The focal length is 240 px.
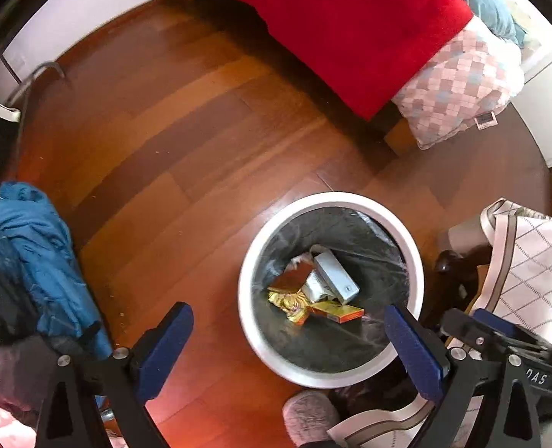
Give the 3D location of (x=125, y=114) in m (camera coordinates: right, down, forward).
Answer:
(-0.473, -0.347, 0.565)

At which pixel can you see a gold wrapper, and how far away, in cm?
(292, 304), 45.2 cm

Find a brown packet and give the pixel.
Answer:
(292, 279)

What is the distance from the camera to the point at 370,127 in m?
0.66

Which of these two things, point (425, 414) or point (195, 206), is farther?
point (195, 206)

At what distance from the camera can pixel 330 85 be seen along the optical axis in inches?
22.22

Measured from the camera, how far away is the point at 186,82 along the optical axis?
0.61 m

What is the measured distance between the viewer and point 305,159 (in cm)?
59.7

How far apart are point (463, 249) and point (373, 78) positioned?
53.2 cm

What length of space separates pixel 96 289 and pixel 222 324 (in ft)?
1.13

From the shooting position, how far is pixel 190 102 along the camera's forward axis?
598 mm

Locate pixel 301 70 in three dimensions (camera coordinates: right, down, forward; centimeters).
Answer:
(7.9, -53.2, 68.0)

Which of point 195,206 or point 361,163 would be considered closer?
point 195,206

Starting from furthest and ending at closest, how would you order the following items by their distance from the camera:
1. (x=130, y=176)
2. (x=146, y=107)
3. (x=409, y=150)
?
(x=409, y=150) → (x=146, y=107) → (x=130, y=176)

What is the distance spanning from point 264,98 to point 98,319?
72.4 cm

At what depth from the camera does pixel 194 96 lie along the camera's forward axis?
604 millimetres

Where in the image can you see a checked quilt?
(457, 87)

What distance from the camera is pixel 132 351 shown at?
67 mm

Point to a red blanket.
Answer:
(346, 29)

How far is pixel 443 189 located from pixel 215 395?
921 millimetres

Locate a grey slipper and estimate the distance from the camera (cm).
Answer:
[310,415], 38.8 cm

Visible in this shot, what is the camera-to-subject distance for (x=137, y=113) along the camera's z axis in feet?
1.87

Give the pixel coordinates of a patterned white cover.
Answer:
(531, 266)
